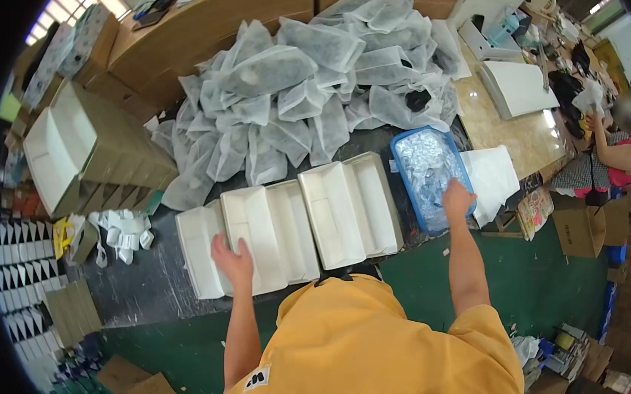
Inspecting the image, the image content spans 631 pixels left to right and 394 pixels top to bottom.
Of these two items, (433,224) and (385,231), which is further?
(385,231)

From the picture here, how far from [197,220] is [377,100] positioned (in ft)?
2.46

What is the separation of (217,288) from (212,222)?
0.798ft

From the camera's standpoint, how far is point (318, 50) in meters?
0.58

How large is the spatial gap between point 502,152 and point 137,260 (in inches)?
65.66

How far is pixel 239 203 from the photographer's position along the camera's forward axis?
0.72 m

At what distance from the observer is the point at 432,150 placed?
2.111 ft

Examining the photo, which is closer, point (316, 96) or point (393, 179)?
point (316, 96)

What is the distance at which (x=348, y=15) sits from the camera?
0.58 meters

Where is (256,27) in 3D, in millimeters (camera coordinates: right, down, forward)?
(-186, -501, 525)

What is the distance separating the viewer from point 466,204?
1.769 feet

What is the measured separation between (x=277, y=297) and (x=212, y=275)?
0.839 ft

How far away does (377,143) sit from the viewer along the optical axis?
0.77 metres

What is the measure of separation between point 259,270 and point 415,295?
1210 mm

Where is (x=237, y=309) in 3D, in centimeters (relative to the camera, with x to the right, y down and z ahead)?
(-18.5, 25.5, 46.0)

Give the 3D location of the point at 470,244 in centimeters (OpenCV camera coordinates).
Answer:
(35.9, 10.9, 43.4)

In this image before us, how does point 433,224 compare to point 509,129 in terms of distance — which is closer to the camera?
point 433,224

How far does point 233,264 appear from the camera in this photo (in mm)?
523

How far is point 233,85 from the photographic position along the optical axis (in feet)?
1.86

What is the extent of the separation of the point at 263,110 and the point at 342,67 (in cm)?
26.2

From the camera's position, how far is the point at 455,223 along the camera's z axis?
19.85 inches
